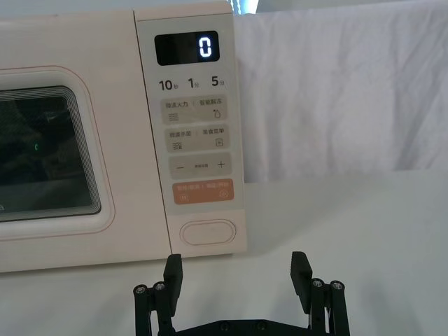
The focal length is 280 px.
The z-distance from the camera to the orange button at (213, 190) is 0.27 meters.
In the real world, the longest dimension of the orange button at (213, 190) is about 0.06 meters.
